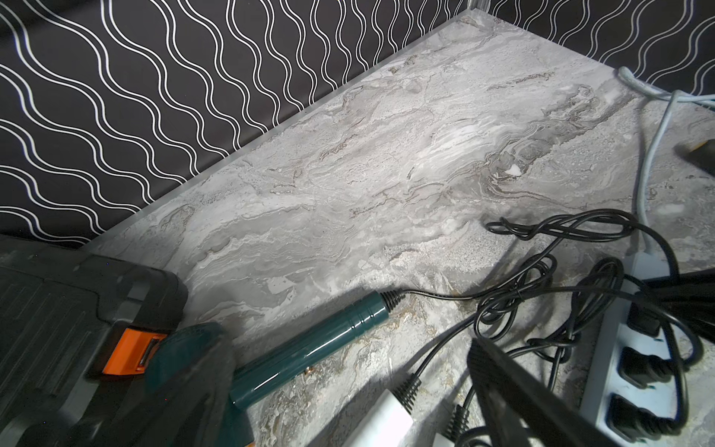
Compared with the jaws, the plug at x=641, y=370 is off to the right.
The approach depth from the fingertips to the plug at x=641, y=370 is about 7.0 centimetres.
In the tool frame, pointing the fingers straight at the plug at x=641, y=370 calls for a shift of 24.5 centimetres to the right and 12.1 centimetres down.
